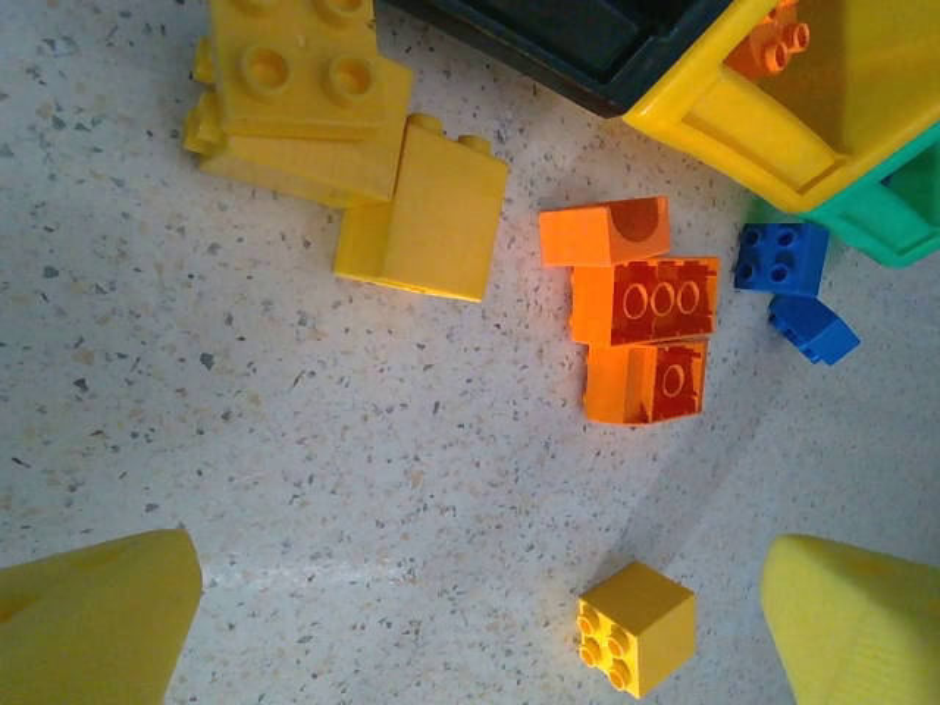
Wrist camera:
Question: To slide the blue brick at x=782, y=257 until it touches the small orange lego at x=608, y=234, which way, left or right, must the blue brick at x=782, y=257 be pushed as seen in the image?
Answer: Left.

Question: A curtain drawn across the picture starting from the left side would cover which first, the small orange lego at x=608, y=234 or the blue brick at x=782, y=257?
Answer: The small orange lego.

Question: In a y-up frame laid over the photo, is the y component of the offset vector from the yellow cube at x=638, y=616 toward the small orange lego at x=608, y=234 negative or positive?
Answer: Positive.

Question: If y counts upward from the bottom of the image, does max(y of the blue brick at x=782, y=257, y of the yellow cube at x=638, y=616) equal the y of the blue brick at x=782, y=257?
Answer: Yes.

Question: Is there more horizontal room between the yellow cube at x=638, y=616 and the left edge of the photo than between it and the right edge?
Answer: Yes.

